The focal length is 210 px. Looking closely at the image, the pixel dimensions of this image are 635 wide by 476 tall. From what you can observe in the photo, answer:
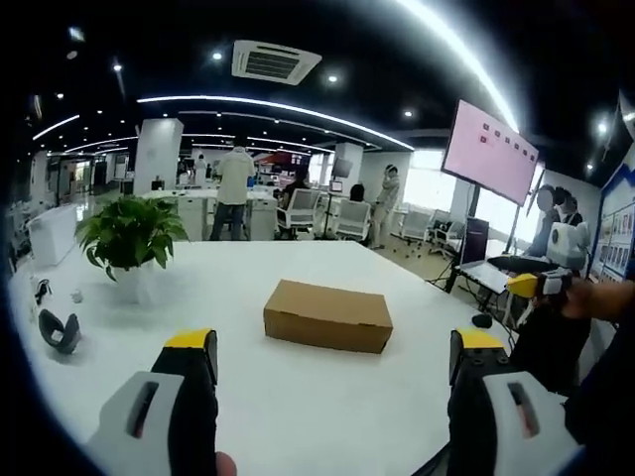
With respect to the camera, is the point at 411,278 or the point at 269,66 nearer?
the point at 411,278

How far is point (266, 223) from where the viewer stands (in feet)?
10.671

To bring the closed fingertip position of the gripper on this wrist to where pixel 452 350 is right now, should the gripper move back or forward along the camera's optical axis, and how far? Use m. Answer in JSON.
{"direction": "back", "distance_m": 0.037}

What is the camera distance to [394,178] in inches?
145.36

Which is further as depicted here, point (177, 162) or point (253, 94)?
point (177, 162)

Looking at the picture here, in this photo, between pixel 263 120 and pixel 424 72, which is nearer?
pixel 424 72

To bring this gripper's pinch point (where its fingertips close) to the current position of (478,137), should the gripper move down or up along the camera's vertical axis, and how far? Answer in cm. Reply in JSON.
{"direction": "up", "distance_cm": 51.1}

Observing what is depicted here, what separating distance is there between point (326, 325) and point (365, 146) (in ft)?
22.039

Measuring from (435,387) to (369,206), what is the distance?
3.019 meters

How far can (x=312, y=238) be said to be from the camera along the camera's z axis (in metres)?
4.176

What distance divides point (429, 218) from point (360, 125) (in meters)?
2.750

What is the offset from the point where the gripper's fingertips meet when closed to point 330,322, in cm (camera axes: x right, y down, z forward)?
(0.5, 12.8, 31.2)

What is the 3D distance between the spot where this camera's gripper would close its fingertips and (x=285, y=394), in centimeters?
32.4

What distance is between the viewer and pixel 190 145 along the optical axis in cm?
496.7

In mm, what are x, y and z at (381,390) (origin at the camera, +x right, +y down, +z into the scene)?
(109, 314, 351)

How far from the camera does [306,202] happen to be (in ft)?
9.627

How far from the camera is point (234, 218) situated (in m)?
2.709

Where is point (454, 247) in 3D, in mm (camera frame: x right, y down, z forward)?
(1422, 69, 2085)

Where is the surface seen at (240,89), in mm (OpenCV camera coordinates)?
(-1618, -2750, 2809)

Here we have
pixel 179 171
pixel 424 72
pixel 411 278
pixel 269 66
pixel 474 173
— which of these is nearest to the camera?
pixel 474 173

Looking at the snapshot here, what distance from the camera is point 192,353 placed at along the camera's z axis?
7.1 centimetres

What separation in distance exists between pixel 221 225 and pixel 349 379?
9.315 ft

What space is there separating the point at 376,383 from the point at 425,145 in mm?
5999

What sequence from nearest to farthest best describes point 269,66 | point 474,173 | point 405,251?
1. point 474,173
2. point 269,66
3. point 405,251

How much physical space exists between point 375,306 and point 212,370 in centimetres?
48.1

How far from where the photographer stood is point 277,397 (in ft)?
1.011

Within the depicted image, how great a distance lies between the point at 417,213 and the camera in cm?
378.1
